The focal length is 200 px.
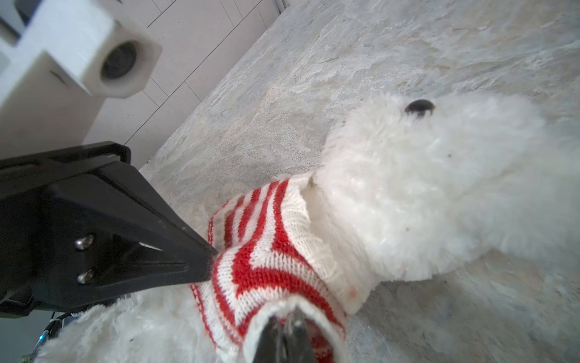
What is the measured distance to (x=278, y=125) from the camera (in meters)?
0.337

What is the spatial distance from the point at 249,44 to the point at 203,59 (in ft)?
0.532

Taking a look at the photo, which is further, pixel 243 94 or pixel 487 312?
pixel 243 94

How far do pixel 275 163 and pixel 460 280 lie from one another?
22.6cm

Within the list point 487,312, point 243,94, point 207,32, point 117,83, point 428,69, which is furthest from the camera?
point 207,32

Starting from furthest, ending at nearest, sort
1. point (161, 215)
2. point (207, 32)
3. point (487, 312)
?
point (207, 32) > point (487, 312) > point (161, 215)

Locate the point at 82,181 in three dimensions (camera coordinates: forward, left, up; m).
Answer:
(0.095, 0.091, 0.006)

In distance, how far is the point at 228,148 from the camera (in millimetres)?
375

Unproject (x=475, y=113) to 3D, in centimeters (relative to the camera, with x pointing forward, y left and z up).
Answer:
(9.8, -9.4, 3.7)

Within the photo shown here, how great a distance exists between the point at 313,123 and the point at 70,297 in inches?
11.51

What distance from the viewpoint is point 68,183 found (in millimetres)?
90

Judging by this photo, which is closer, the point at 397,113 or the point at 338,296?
the point at 338,296

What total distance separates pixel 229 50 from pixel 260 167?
1.618ft

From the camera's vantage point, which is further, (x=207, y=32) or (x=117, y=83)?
(x=207, y=32)

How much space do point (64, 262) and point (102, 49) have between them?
9.1 centimetres

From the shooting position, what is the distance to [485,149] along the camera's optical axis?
0.297ft

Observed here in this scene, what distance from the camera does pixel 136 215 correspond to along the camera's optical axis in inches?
3.97

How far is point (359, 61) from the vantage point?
12.67 inches

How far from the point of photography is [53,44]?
70mm

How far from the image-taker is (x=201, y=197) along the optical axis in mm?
340

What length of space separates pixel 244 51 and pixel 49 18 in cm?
68.1

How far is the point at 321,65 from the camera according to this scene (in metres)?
0.367

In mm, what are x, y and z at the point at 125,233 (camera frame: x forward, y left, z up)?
(98, 74, -17)
